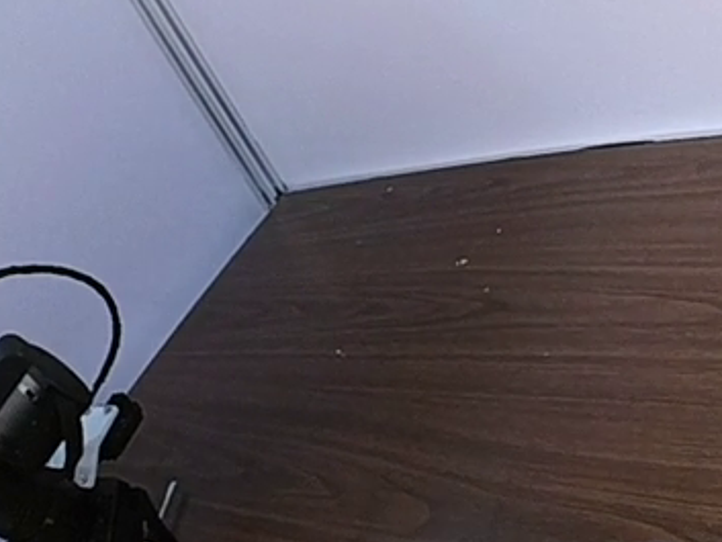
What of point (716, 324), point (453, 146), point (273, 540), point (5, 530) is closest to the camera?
point (5, 530)

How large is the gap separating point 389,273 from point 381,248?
5.5 cm

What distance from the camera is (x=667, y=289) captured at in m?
0.489

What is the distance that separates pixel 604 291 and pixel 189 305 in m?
0.568

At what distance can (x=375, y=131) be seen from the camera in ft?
2.828

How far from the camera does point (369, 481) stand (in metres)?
0.487

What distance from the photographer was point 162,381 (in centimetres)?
74.0

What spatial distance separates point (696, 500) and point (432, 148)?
56.7cm

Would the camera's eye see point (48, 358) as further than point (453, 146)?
No

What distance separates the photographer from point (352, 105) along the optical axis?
0.849 m

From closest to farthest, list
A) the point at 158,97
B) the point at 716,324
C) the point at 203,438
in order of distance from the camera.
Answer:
the point at 716,324
the point at 203,438
the point at 158,97

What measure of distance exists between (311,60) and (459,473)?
1.838ft

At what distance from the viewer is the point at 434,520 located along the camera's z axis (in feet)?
1.422

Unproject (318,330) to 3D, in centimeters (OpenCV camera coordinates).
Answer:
(-4.1, 5.7, 66.8)

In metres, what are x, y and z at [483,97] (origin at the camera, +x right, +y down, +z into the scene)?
(0.135, -0.195, 0.751)

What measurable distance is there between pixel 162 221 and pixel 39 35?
28.8 cm

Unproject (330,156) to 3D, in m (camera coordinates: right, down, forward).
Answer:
(-0.042, -0.154, 0.927)

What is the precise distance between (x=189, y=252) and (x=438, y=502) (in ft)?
1.892

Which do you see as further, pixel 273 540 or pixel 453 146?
pixel 453 146

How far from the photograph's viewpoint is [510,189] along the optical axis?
0.703 m

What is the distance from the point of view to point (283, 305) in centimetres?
73.4

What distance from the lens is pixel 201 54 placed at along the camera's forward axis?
2.979ft

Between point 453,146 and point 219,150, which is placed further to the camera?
point 219,150
